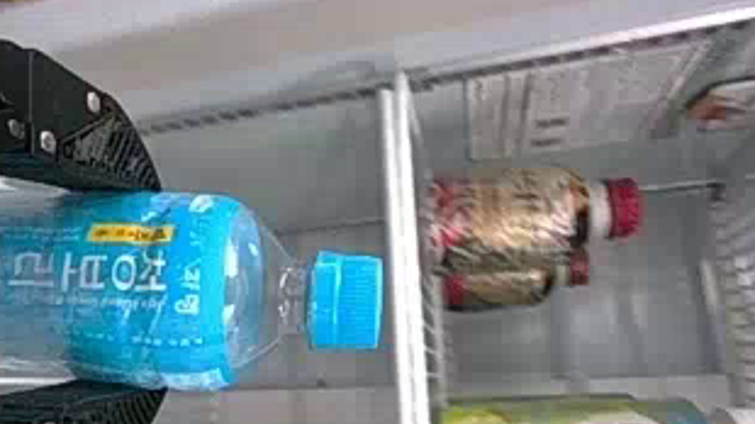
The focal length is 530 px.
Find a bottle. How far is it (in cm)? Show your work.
Location: (137, 288)
Edges: (135, 382), (139, 192)
Apparent size = sqrt((139 - 135)**2 + (382 - 192)**2) = 190 px
True size ~ 6.0 cm
Distance = focal length * true size / apparent size = 530 * 6.0 / 190 = 16.7 cm
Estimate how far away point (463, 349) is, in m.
0.604
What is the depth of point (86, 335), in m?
0.157
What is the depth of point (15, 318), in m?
0.158
